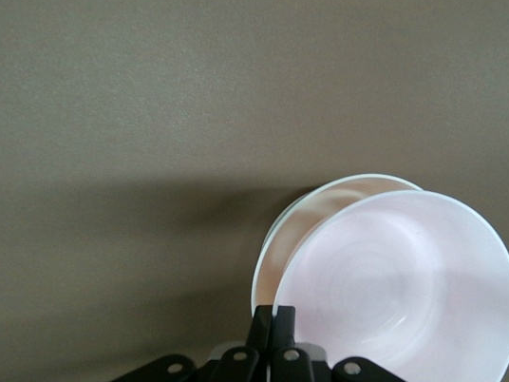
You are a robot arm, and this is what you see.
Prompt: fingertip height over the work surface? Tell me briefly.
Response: To bring its tips level with the work surface, the hand must descend 56 mm.

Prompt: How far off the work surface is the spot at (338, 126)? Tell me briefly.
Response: Relative to the work surface, the height of the spot at (338, 126) is 0 mm.

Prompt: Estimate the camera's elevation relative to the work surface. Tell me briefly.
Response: The lens's height over the work surface is 208 mm.

